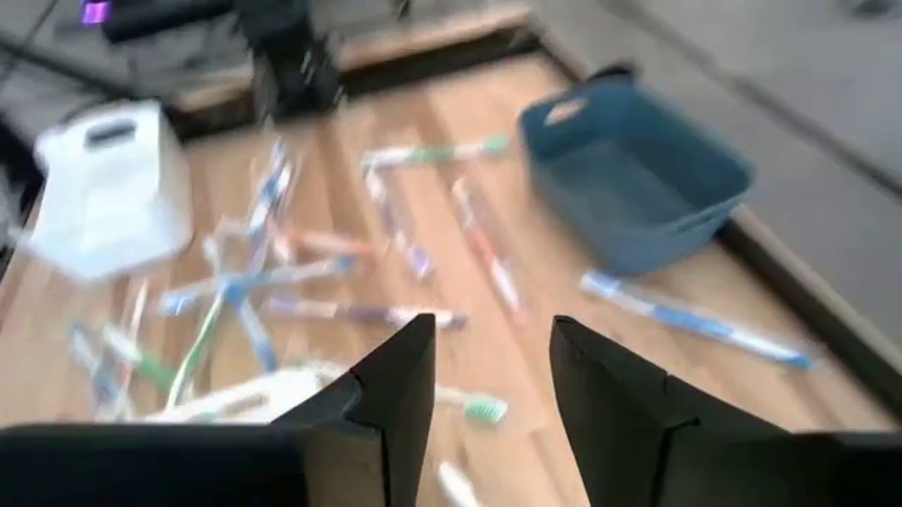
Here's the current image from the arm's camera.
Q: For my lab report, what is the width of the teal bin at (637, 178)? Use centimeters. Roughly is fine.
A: ~21cm
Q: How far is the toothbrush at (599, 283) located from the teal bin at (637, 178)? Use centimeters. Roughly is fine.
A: ~16cm
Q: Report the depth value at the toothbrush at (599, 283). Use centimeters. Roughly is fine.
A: ~41cm
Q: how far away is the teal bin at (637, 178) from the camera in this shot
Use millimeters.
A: ~495mm
